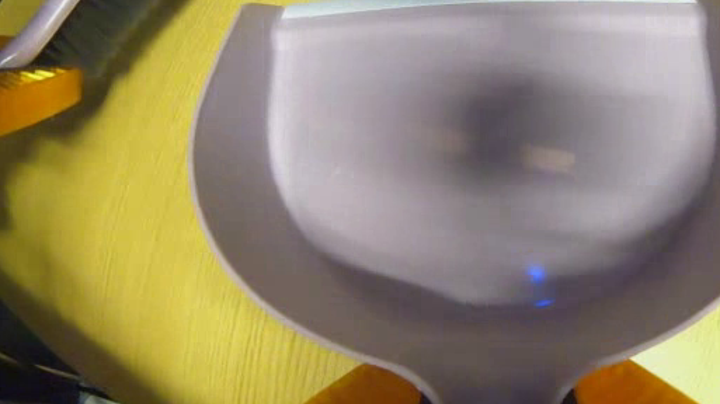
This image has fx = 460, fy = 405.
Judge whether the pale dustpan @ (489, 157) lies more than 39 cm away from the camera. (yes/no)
no

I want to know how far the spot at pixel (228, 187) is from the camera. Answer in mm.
162 mm

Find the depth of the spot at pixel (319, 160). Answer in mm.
184 mm

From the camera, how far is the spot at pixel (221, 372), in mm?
229 mm

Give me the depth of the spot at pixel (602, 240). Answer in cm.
14.6 cm

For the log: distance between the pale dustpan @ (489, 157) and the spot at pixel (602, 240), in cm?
5.6 cm

